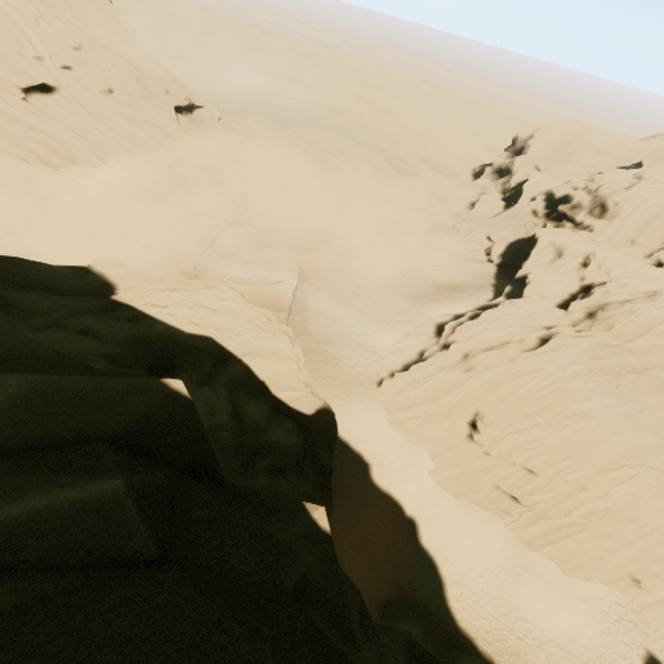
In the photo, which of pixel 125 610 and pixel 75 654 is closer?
pixel 75 654

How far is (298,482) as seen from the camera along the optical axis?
729 inches

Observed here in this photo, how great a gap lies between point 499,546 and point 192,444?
1262 inches

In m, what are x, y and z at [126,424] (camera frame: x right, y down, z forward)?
(-1.15, 0.51, 2.33)

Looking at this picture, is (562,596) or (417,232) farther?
(417,232)

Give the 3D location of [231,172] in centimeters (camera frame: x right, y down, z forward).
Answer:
(-1102, -1760, 4421)

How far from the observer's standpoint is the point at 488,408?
2897 cm

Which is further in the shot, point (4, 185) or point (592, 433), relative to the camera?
point (4, 185)

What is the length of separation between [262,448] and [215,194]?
1242 inches

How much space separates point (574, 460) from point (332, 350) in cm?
1890

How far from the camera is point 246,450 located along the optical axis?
57.5 feet

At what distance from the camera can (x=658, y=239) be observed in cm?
4276

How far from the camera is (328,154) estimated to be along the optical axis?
184 feet

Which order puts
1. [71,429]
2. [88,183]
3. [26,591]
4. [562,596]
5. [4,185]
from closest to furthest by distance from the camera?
[26,591] → [71,429] → [562,596] → [4,185] → [88,183]

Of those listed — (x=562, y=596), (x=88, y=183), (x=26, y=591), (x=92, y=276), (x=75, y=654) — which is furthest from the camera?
(x=88, y=183)

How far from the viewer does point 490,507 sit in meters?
29.0

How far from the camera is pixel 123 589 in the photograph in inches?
63.3

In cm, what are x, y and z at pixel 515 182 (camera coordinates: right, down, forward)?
(2953, -2426, 6568)

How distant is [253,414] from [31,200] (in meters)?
31.4

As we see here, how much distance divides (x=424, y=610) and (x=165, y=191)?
3982cm

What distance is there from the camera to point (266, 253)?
114 feet

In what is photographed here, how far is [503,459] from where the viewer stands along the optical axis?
28.0 m

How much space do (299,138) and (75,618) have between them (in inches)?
2426
